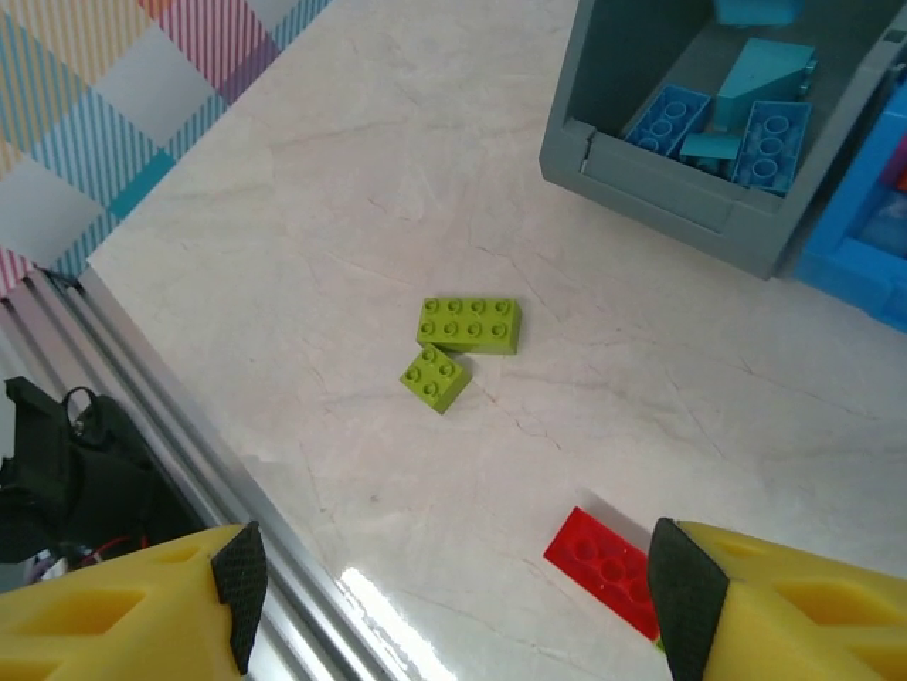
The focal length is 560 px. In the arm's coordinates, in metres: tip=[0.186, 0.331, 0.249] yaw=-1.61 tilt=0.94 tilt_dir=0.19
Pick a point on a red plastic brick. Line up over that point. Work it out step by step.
Red plastic brick: pixel (587, 552)
Going straight down, the gripper lands at: (583, 588)
Gap right in the picture ~ 0.003 m
Gap up in the picture ~ 0.017 m
Picture right, in the arm's axes = (cos(yaw), sin(yaw)) = (cos(-1.61), sin(-1.61)) = (-0.039, -0.999)
Picture up, in the arm's axes = (-sin(yaw), cos(yaw)) = (0.999, -0.039)
Move = gap right * picture right + gap up * picture up = 0.003 * (-0.039, -0.999) + 0.017 * (0.999, -0.039) = (0.017, -0.004) m
Goal = tip + move = (0.186, 0.331) + (0.017, -0.004) = (0.203, 0.327) m
Distance to move = sqrt(0.017**2 + (-0.004)**2) = 0.017 m
Lined up before the move (within 0.02 m)? 0.017 < 0.02, so yes
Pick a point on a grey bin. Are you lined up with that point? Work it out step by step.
Grey bin: pixel (631, 48)
Going straight down, the gripper lands at: (583, 588)
Gap right in the picture ~ 0.068 m
Gap up in the picture ~ 0.309 m
Picture right, in the arm's axes = (cos(yaw), sin(yaw)) = (cos(-1.61), sin(-1.61)) = (-0.039, -0.999)
Picture up, in the arm's axes = (-sin(yaw), cos(yaw)) = (0.999, -0.039)
Move = gap right * picture right + gap up * picture up = 0.068 * (-0.039, -0.999) + 0.309 * (0.999, -0.039) = (0.306, -0.080) m
Goal = tip + move = (0.186, 0.331) + (0.306, -0.080) = (0.492, 0.251) m
Distance to move = sqrt(0.306**2 + (-0.080)**2) = 0.316 m
Lined up (within 0.02 m)? 0.316 >= 0.02, so no
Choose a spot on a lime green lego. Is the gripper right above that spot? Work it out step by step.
Lime green lego: pixel (461, 325)
Going straight down, the gripper lands at: (583, 588)
Gap right in the picture ~ -0.061 m
Gap up in the picture ~ 0.157 m
Picture right, in the arm's axes = (cos(yaw), sin(yaw)) = (cos(-1.61), sin(-1.61)) = (-0.039, -0.999)
Picture up, in the arm's axes = (-sin(yaw), cos(yaw)) = (0.999, -0.039)
Move = gap right * picture right + gap up * picture up = -0.061 * (-0.039, -0.999) + 0.157 * (0.999, -0.039) = (0.159, 0.055) m
Goal = tip + move = (0.186, 0.331) + (0.159, 0.055) = (0.345, 0.386) m
Distance to move = sqrt(0.159**2 + 0.055**2) = 0.168 m
Lined up (within 0.02 m)? 0.168 >= 0.02, so no
